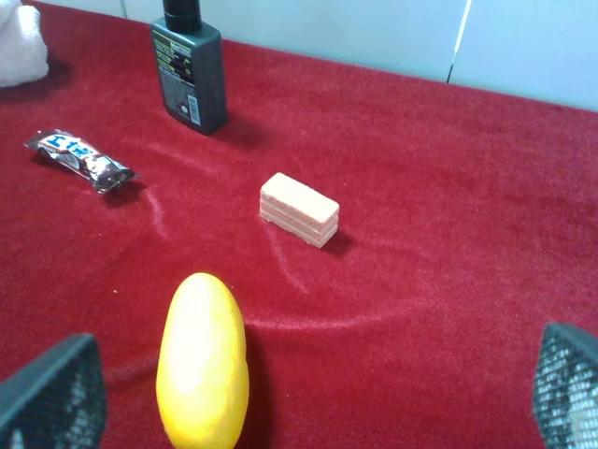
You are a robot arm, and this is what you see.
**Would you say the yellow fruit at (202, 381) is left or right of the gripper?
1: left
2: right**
1: left

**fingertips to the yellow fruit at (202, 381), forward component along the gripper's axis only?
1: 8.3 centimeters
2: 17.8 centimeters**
2: 17.8 centimeters

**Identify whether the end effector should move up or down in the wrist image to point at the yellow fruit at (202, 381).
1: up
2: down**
2: down

